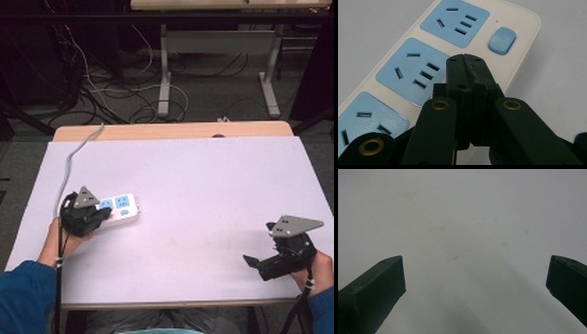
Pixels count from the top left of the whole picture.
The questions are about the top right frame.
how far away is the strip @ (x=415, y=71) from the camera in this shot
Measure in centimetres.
11.8
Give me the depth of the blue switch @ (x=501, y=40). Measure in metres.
0.122
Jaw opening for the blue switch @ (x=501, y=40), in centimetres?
1.2
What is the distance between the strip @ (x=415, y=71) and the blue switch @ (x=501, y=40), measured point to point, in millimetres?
53
